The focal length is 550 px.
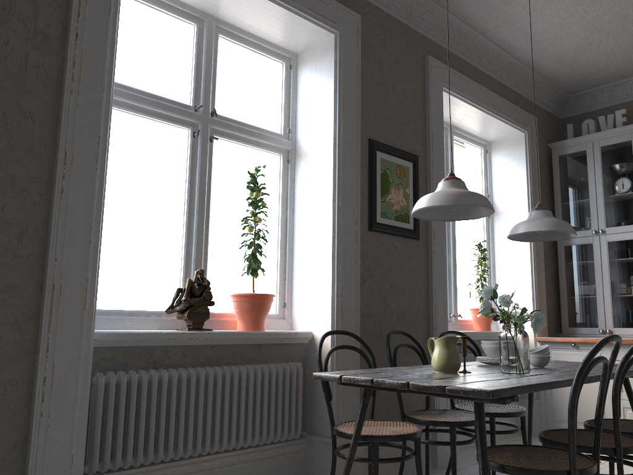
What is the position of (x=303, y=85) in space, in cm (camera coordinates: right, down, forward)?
(-24, -101, 365)

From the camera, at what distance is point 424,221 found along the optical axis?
3947mm

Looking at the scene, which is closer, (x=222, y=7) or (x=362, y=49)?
(x=222, y=7)

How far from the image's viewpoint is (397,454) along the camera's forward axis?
11.3ft

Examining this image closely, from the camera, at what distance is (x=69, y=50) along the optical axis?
2.28 metres

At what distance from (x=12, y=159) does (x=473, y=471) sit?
319cm

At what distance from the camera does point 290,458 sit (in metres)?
3.12

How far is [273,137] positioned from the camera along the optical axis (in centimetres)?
352

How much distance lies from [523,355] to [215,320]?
1.65 metres

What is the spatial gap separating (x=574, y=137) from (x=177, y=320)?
460 cm

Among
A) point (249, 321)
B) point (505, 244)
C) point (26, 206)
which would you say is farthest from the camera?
point (505, 244)

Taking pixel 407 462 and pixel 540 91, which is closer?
pixel 407 462

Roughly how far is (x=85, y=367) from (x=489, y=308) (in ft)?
5.82

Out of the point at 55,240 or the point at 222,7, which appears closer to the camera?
the point at 55,240

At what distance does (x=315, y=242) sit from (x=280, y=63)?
128cm

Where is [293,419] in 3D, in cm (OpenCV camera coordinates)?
(-26, 102, 306)

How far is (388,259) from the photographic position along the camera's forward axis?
11.9 ft

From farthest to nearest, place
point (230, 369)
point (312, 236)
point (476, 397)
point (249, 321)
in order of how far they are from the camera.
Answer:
point (312, 236) > point (249, 321) > point (230, 369) > point (476, 397)

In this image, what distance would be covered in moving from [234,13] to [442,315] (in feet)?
7.96

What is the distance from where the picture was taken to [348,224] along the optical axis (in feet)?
11.0

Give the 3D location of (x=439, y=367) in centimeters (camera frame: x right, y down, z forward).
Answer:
(45, 59, 249)

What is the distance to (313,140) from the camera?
3.51 meters

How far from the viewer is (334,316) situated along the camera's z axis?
10.5ft
